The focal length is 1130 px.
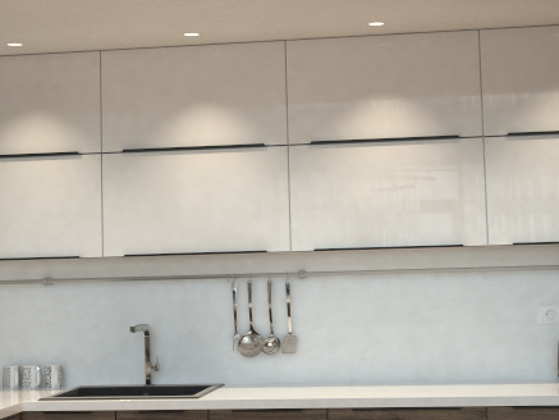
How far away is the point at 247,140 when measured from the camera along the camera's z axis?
507cm

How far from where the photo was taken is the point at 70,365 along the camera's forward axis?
549 cm

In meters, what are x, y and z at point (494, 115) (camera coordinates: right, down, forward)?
(0.93, -0.41, 4.89)

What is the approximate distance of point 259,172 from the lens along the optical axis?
199 inches

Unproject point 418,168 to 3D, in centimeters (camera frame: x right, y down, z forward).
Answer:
(61, -18, 494)

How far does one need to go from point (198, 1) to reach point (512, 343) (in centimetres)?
213

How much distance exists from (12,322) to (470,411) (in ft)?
7.51

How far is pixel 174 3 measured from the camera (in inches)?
169

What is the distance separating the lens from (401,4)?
4.40 meters

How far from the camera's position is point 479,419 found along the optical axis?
15.1 ft

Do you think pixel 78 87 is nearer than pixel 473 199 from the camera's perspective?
No

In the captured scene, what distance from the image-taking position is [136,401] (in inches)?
190

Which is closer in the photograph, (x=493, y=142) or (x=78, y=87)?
(x=493, y=142)

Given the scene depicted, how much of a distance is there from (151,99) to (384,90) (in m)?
1.06

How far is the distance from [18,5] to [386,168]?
171cm

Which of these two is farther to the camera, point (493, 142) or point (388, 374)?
point (388, 374)

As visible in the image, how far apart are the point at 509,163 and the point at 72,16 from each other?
1939mm

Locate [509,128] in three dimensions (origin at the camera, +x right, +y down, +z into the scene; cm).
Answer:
(100, -35, 487)

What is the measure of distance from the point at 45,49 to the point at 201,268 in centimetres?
125

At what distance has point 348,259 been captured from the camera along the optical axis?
17.4 feet

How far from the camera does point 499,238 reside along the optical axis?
192 inches
